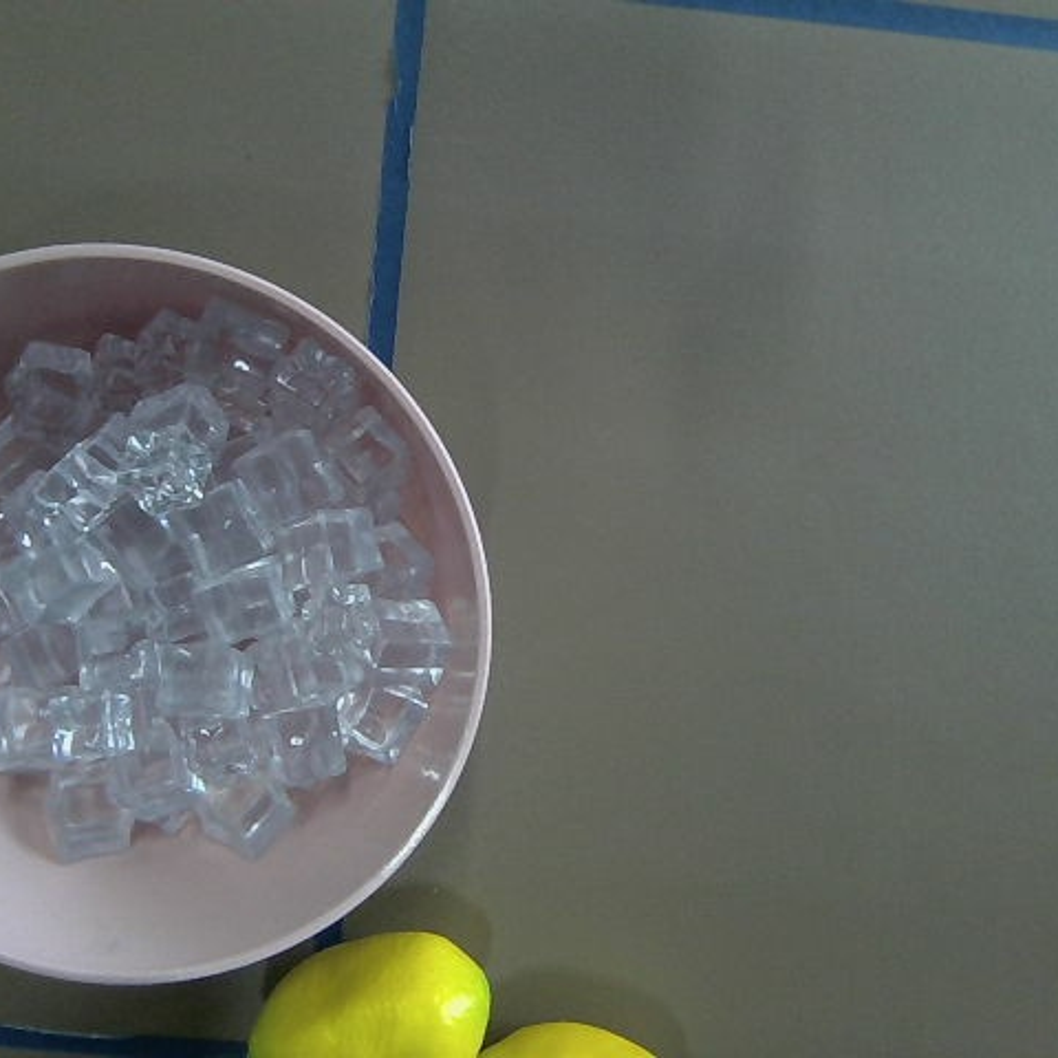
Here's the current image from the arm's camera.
(1) Mirror this picture across its vertical midline: is the ice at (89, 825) now right or left of centre?
Solution: Right.
(2) Would pulling the ice to the right bring it closer to the centre of the photo?
Solution: Yes.
